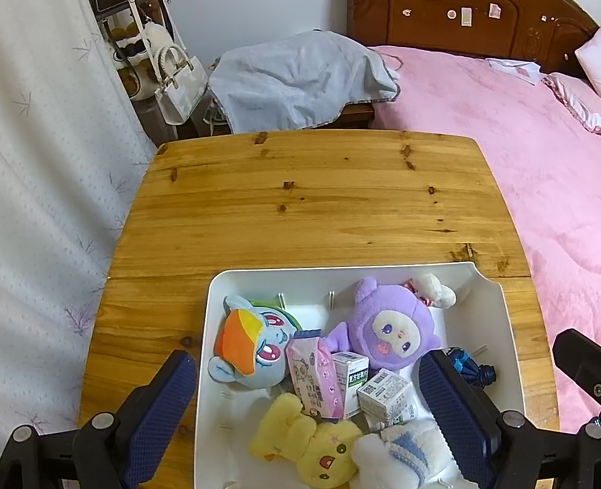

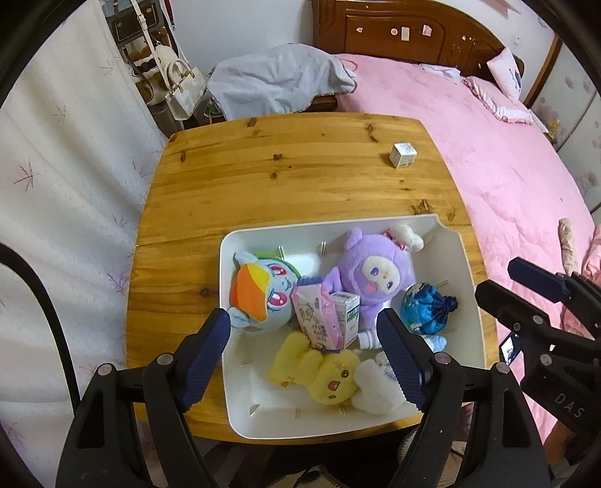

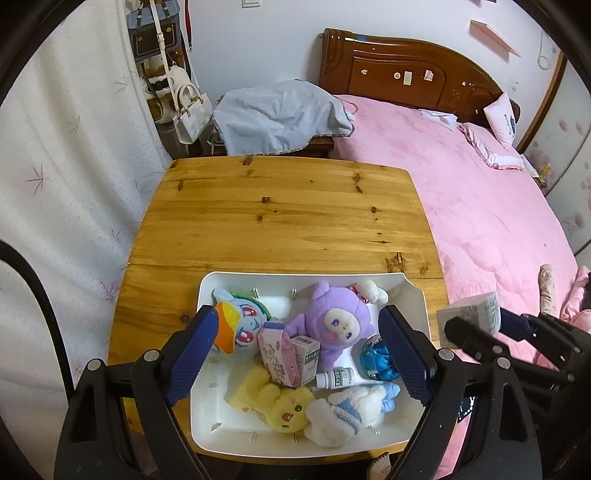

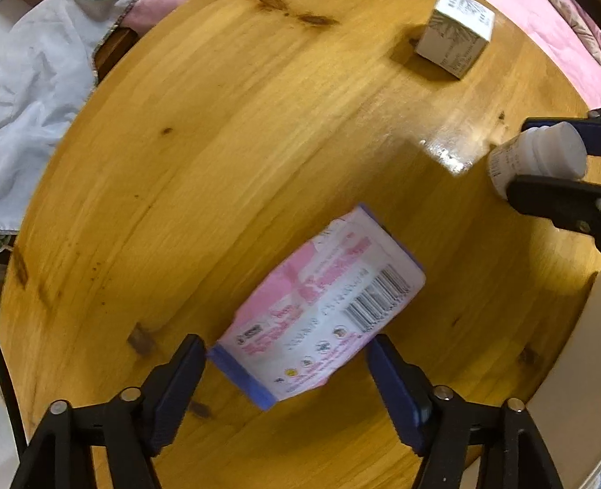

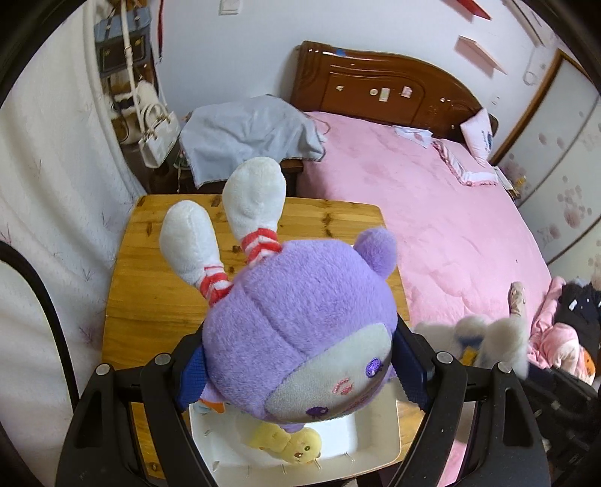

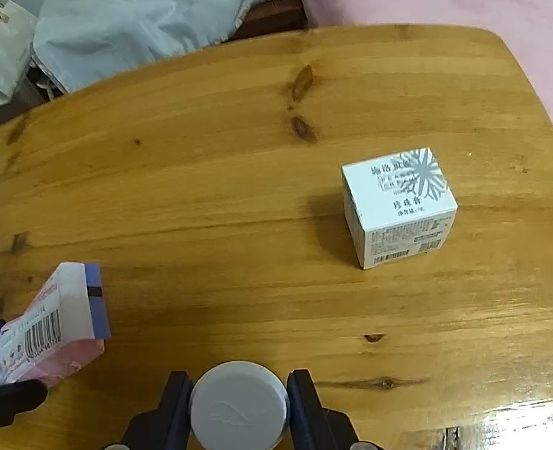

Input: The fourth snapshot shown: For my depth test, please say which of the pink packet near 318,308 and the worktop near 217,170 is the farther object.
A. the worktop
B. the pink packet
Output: A.
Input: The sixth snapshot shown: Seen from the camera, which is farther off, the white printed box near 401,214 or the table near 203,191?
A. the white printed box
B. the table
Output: B.
